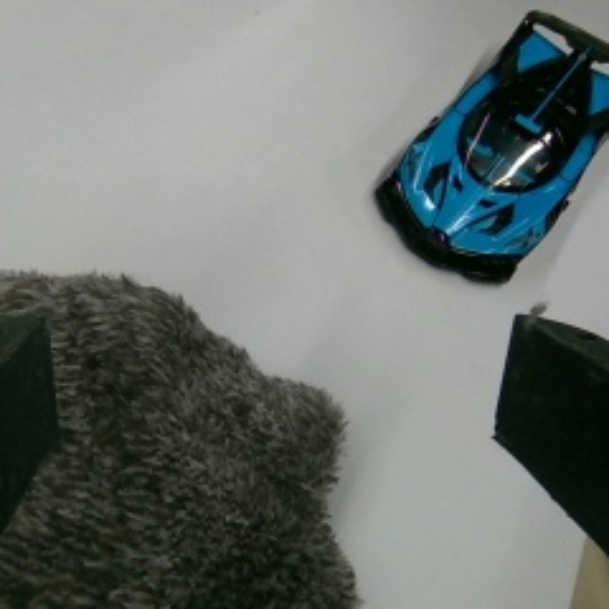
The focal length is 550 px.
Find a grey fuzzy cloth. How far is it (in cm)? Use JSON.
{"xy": [171, 516], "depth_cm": 11.8}
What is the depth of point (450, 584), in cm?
17.5
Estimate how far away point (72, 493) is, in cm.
12.6
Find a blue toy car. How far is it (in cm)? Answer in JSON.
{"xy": [480, 183], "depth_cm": 22.7}
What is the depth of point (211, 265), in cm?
22.0
